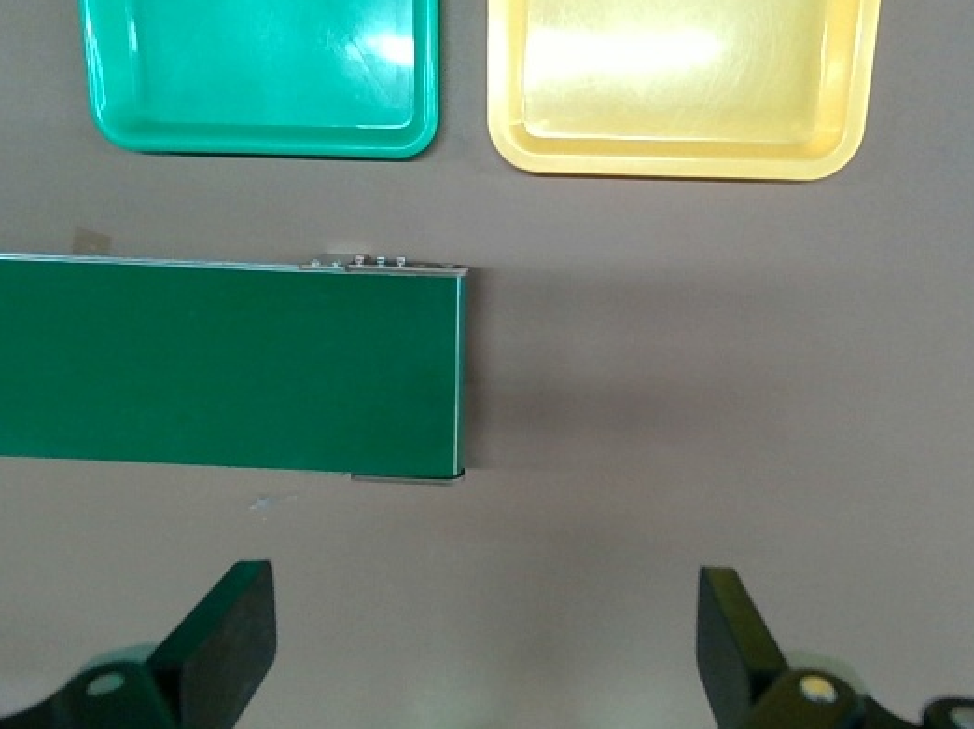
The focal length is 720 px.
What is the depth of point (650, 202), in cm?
54.6
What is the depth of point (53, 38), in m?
0.53
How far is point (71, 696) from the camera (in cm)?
10.2
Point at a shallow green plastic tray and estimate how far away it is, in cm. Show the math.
Pixel: (260, 6)
Edges: (83, 14), (437, 14)
Size in pixels = 437 - 83 = 354 px
Physical size ~ 25.2 cm
Distance = focal length * physical size / size in pixels = 720 * 25.2 / 354 = 51.3 cm
